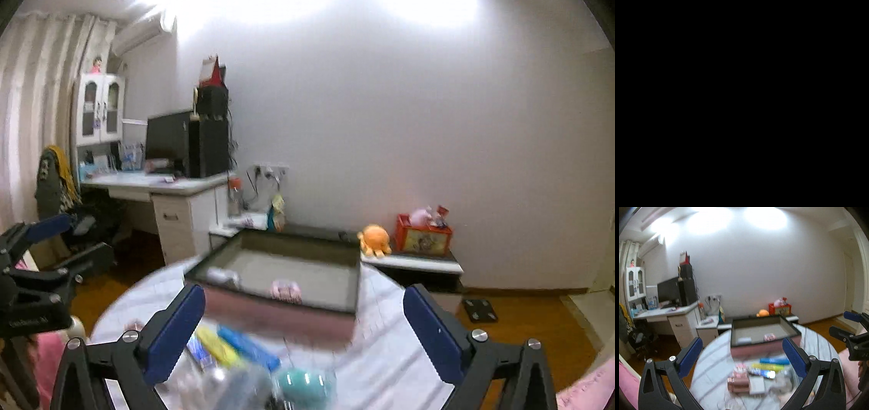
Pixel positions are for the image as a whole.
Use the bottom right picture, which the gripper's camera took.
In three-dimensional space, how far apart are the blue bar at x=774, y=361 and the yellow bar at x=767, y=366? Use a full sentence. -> A string stretched from the blue bar at x=774, y=361 to the yellow bar at x=767, y=366 would measure 33 millimetres.
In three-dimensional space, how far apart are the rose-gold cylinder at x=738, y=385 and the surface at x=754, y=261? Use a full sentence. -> A string stretched from the rose-gold cylinder at x=738, y=385 to the surface at x=754, y=261 would measure 1494 millimetres.
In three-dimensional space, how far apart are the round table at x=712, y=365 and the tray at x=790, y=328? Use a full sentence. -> A string stretched from the round table at x=712, y=365 to the tray at x=790, y=328 would measure 365 millimetres.
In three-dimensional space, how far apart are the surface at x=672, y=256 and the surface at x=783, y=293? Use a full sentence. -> A string stretched from the surface at x=672, y=256 to the surface at x=783, y=293 would measure 2097 millimetres.
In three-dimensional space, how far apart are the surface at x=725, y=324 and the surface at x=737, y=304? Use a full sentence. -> A string stretched from the surface at x=725, y=324 to the surface at x=737, y=304 would measure 395 millimetres.
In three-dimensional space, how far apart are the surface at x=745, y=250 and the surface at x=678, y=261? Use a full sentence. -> A string stretched from the surface at x=745, y=250 to the surface at x=678, y=261 would measure 1143 millimetres.
